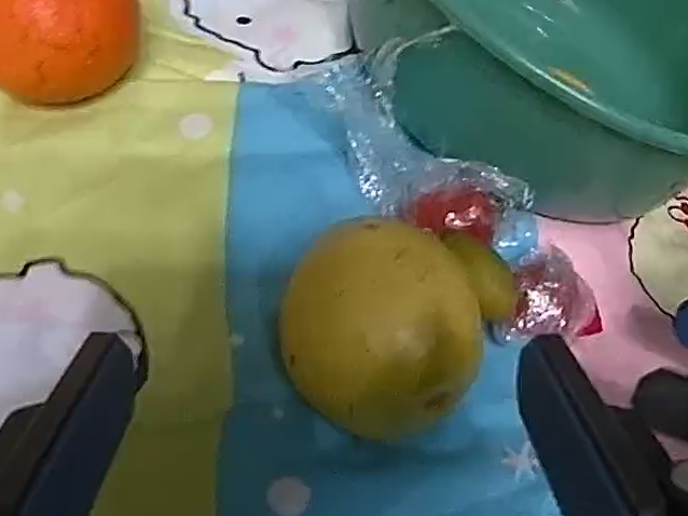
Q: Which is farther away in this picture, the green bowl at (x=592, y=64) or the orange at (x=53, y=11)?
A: green bowl
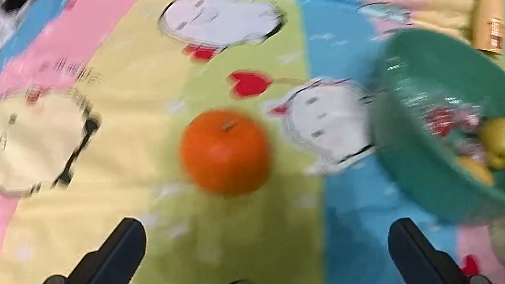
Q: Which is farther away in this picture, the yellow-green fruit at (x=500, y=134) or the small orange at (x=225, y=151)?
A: yellow-green fruit
